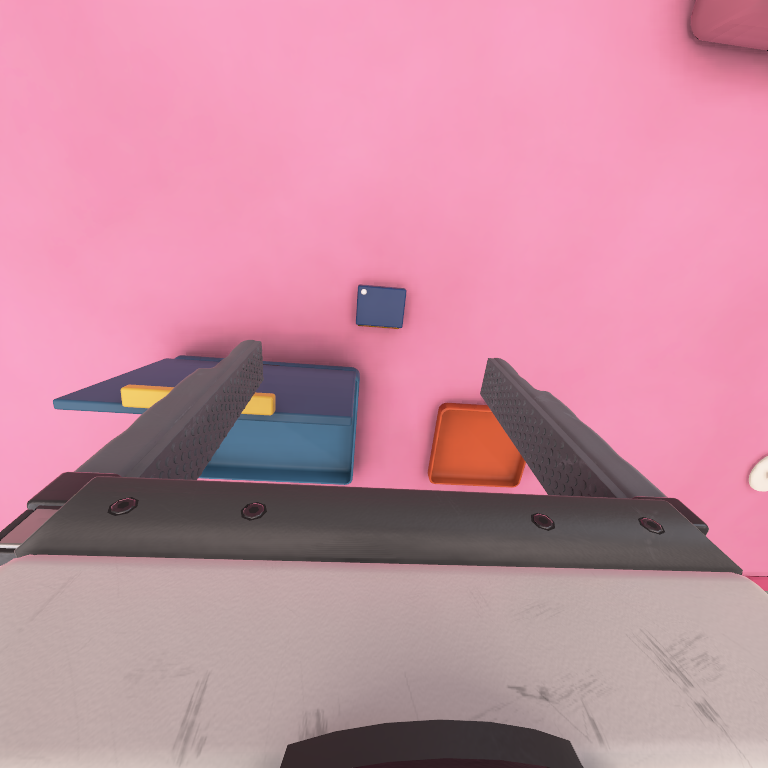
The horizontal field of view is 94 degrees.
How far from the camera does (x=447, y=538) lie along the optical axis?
0.221ft

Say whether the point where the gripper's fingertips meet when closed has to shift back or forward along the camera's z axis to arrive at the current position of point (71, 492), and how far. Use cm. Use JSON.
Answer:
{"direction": "back", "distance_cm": 12.7}

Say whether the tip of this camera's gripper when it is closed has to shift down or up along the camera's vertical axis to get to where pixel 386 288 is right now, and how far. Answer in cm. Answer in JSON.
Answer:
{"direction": "up", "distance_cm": 9.6}

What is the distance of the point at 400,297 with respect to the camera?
39.5 cm

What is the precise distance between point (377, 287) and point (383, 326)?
0.145 ft

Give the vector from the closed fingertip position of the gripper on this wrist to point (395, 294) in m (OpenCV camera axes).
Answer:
(0.017, -0.090, 0.185)

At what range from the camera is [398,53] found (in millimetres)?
321

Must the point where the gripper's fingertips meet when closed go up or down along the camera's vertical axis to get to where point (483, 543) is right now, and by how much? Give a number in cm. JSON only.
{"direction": "down", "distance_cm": 3.9}

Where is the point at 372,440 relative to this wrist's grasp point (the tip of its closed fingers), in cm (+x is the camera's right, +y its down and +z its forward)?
(-1.1, 8.6, 27.6)

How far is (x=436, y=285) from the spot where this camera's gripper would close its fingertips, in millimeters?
231

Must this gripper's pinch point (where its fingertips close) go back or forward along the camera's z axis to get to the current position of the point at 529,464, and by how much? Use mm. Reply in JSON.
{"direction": "back", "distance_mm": 57}

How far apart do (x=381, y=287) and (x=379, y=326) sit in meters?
0.044

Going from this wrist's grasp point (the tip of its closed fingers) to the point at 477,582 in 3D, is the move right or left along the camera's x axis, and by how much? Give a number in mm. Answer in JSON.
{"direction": "right", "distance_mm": 20}

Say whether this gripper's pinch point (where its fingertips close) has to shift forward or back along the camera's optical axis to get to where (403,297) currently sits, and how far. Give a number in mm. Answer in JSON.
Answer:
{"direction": "forward", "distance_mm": 187}

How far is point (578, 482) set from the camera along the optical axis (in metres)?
0.118

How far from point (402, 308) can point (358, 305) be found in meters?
0.049

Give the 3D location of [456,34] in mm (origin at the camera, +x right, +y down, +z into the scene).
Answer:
(65, -312, 317)

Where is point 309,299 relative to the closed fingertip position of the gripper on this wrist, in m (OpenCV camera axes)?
(-0.080, -0.087, 0.197)

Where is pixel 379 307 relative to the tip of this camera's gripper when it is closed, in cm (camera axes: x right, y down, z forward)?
(0.0, -7.7, 19.0)

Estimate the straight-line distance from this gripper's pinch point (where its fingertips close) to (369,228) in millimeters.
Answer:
231
